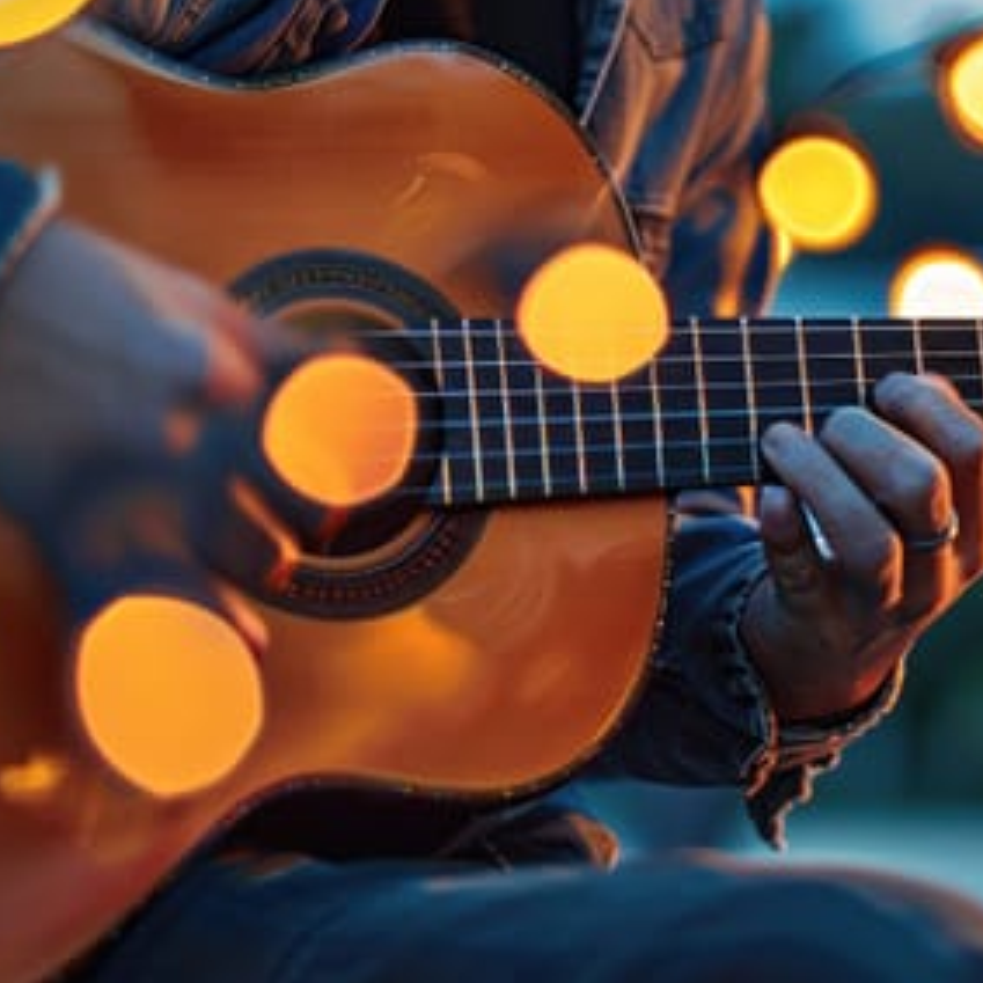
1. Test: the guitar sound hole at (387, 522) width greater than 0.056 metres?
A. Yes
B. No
A
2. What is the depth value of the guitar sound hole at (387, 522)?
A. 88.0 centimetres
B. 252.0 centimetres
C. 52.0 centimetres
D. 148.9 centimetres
D
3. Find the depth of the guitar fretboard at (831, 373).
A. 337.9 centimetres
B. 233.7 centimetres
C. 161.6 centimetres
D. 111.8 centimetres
C
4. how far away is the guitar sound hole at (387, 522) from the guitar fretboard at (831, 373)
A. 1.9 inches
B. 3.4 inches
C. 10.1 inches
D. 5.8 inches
C
